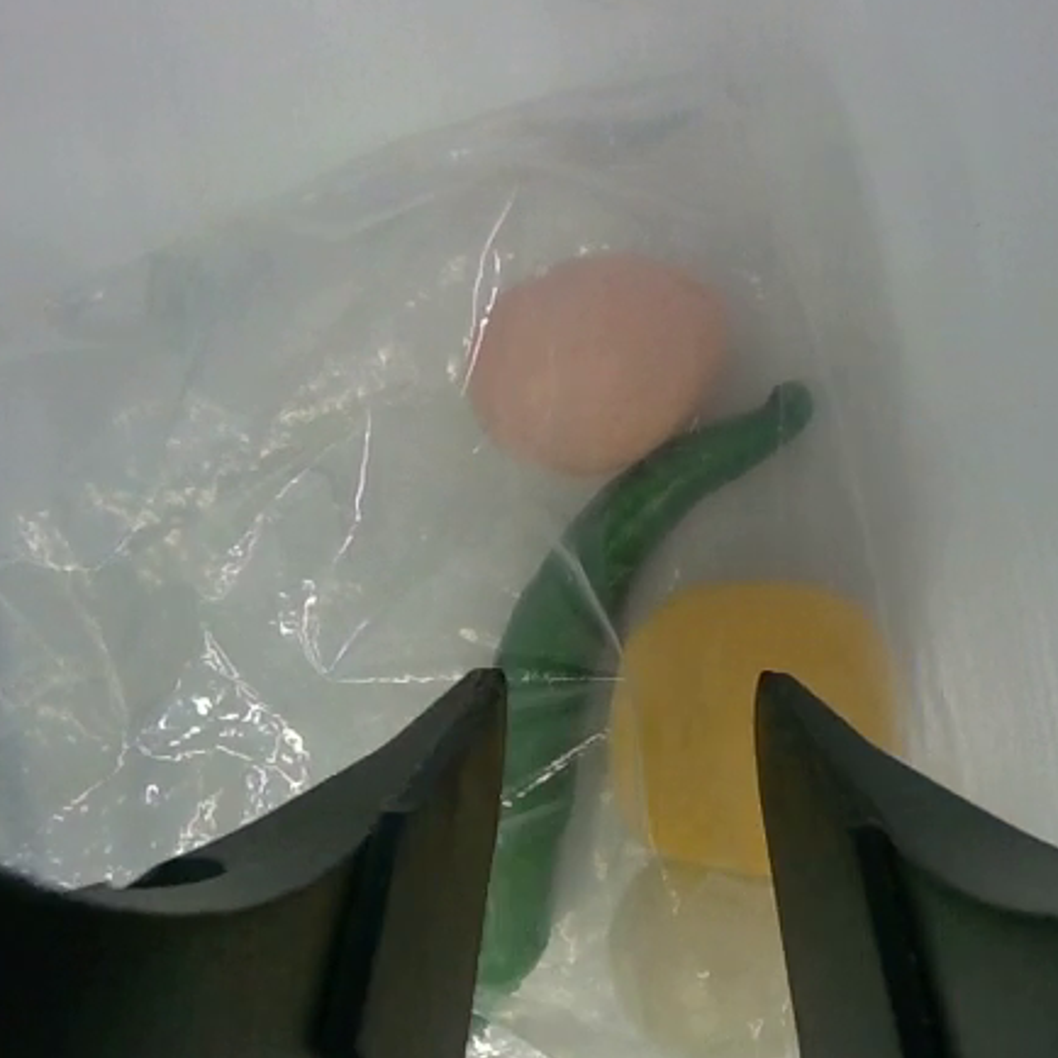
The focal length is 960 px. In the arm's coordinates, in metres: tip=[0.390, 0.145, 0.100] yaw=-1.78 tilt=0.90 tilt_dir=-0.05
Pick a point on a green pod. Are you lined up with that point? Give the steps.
Green pod: at (557, 639)
Where the gripper would land if lowered straight down: (699, 656)
Error right in the image ≈ -0.035 m
Error up in the image ≈ 0.004 m
Image right, in the arm's axes = (cos(yaw), sin(yaw)) = (cos(-1.78), sin(-1.78)) = (-0.208, -0.978)
Image up, in the arm's axes = (-sin(yaw), cos(yaw)) = (0.978, -0.208)
Move = error right × image right + error up × image up = -0.035 × (-0.208, -0.978) + 0.004 × (0.978, -0.208) = (0.011, 0.033) m
Goal = tip + move = (0.390, 0.145) + (0.011, 0.033) = (0.401, 0.178) m
Length of the move = √(0.011² + 0.033²) = 0.035 m
Lined up (within 0.02 m)? 0.035 ≥ 0.02, so no
